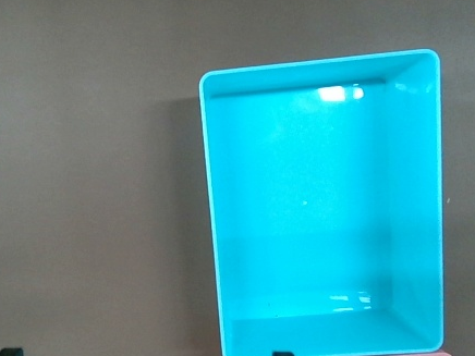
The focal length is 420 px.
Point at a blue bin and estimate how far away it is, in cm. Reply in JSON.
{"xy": [323, 148], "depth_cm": 53.4}
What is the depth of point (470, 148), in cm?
52.6
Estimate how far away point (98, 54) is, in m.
0.533
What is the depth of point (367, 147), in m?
0.531
